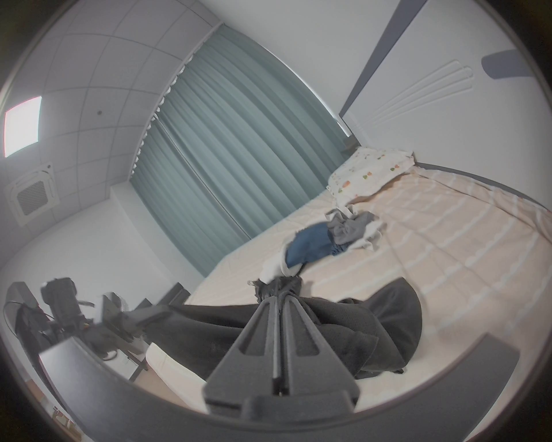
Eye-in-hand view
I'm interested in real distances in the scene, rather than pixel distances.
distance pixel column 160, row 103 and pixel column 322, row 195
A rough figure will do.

2.7 m

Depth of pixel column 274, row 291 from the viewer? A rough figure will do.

0.4 m

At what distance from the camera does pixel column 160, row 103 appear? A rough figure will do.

1.5 m

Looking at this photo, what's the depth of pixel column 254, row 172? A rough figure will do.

1.7 m

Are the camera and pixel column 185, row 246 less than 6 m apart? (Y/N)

Y

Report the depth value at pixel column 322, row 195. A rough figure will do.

1.2 m

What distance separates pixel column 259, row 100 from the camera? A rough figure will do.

1.3 m

